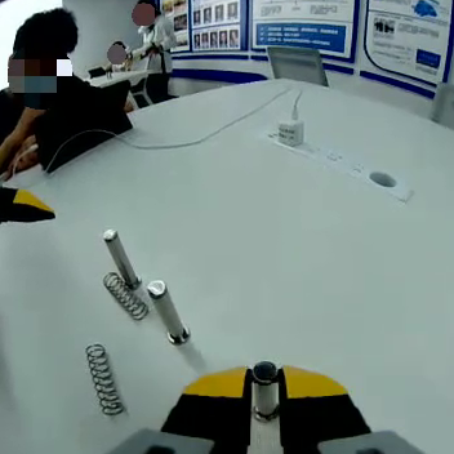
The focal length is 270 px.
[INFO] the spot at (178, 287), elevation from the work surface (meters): 0.000
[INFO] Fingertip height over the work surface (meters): 0.047
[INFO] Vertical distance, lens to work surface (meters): 0.177
